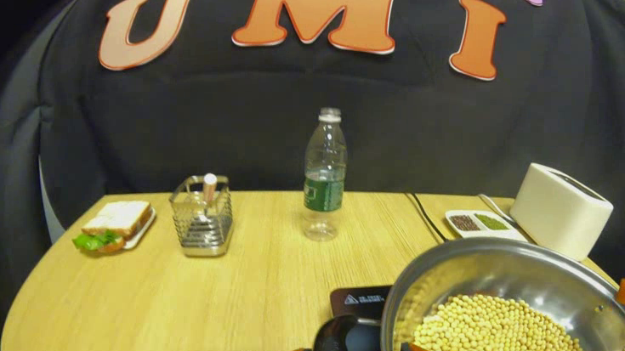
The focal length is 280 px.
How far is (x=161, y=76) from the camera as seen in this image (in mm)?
537

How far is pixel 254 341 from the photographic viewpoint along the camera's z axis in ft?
0.75

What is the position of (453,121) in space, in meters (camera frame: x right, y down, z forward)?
(0.357, -0.177, 0.624)

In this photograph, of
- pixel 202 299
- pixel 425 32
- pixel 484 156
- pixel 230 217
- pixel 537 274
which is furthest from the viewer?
pixel 484 156

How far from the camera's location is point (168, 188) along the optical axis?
66.2 centimetres

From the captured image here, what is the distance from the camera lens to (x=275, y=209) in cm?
51.2

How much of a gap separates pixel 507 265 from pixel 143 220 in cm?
54.3

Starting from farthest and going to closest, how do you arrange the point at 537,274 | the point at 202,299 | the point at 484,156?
the point at 484,156, the point at 202,299, the point at 537,274

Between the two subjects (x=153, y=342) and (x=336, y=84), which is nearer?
(x=153, y=342)

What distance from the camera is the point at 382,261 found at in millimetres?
365

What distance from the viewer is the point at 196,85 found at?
56.1cm

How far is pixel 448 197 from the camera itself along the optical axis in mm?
583

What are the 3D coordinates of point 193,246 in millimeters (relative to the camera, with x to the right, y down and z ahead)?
(-181, 109, 360)

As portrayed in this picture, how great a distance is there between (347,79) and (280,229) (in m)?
0.40

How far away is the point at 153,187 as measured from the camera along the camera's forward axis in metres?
0.66

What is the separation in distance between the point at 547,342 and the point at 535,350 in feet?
0.07

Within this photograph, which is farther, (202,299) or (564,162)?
(564,162)

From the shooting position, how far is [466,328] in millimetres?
166

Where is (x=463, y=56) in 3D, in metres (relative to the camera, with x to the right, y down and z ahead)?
(0.358, -0.370, 0.548)

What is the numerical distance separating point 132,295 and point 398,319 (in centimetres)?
33.7

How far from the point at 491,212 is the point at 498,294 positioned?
1.247ft

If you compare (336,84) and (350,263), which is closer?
(350,263)

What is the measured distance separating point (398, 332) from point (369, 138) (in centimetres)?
55.1
